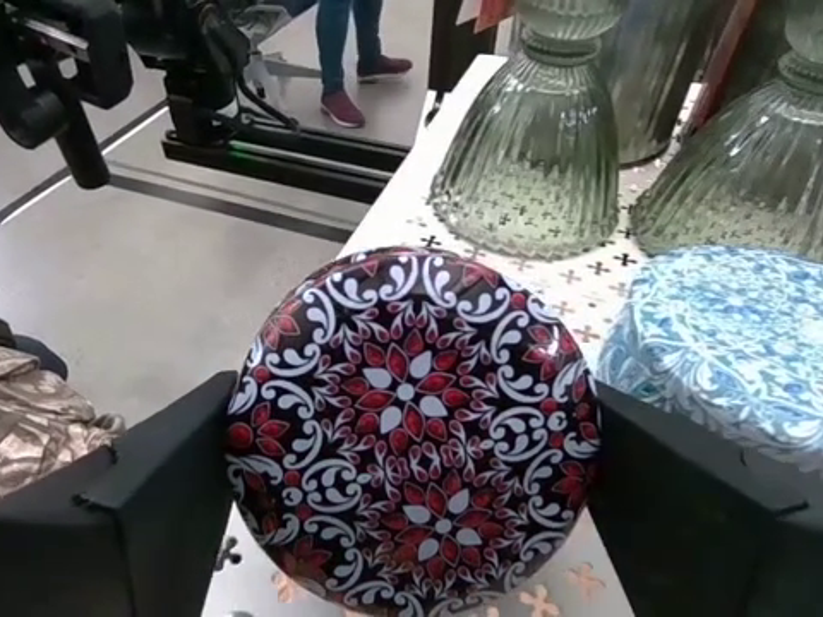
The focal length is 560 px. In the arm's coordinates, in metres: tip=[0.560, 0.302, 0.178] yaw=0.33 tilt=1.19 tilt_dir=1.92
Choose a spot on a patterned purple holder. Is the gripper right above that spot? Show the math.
Patterned purple holder: at (415, 413)
Spot straight below the gripper: (411, 401)
Error right in the picture ~ 0.000 m
Error up in the picture ~ -0.014 m
Picture right, in the arm's axes = (cos(yaw), sin(yaw)) = (cos(0.33), sin(0.33)) = (0.946, 0.324)
Picture up, in the arm's axes = (-sin(yaw), cos(yaw)) = (-0.324, 0.946)
Move = error right * picture right + error up * picture up = 0.000 * (0.946, 0.324) + (-0.014) * (-0.324, 0.946) = (0.005, -0.013) m
Goal = tip + move = (0.560, 0.302) + (0.005, -0.013) = (0.565, 0.289) m
Distance to move = sqrt(0.005**2 + (-0.013)**2) = 0.014 m
Lined up (within 0.02 m)? 0.014 < 0.02, so yes
